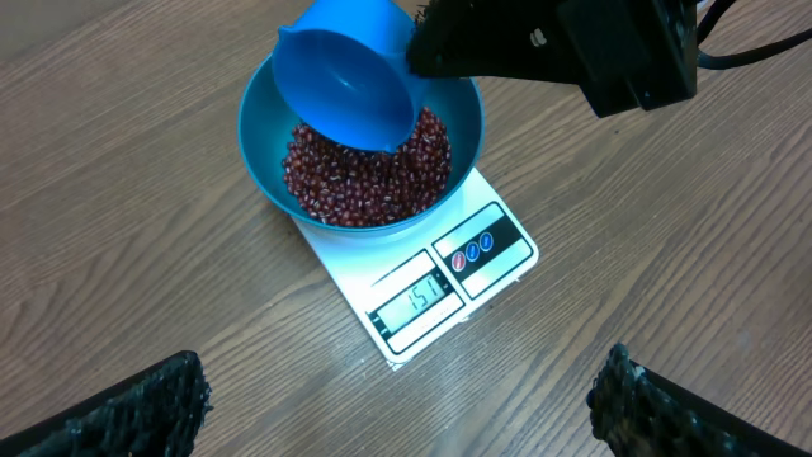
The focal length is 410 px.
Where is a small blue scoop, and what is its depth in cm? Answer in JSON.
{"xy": [350, 89], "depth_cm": 23.9}
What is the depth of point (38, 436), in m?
0.058
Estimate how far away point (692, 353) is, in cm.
33.0
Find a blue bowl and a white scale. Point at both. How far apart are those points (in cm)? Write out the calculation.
Blue bowl: at (269, 119), depth ≈ 30.7 cm
White scale: at (419, 274), depth ≈ 32.7 cm
Difference across the image ≈ 16.2 cm
Depth difference = 32.7 − 30.7 = 2.0 cm
Distance = √(difference across the image² + depth difference²) = √(16.2² + 2.0²) = 16.3 cm
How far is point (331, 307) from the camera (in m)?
0.336
